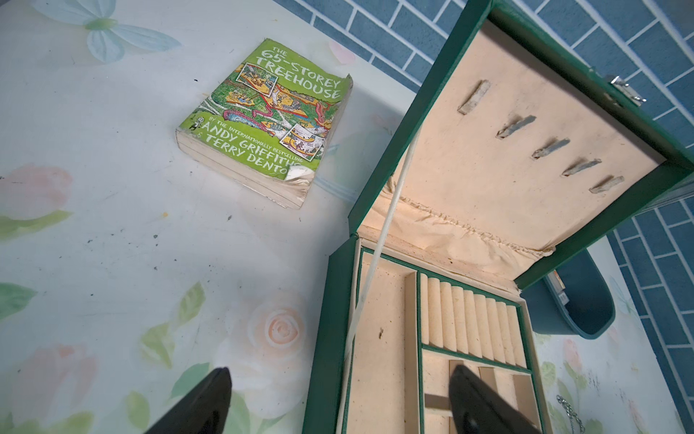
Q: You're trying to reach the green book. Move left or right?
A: Left
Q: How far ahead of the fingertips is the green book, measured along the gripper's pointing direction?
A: Roughly 21.1 centimetres
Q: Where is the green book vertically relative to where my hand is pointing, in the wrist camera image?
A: Up 6.2 centimetres
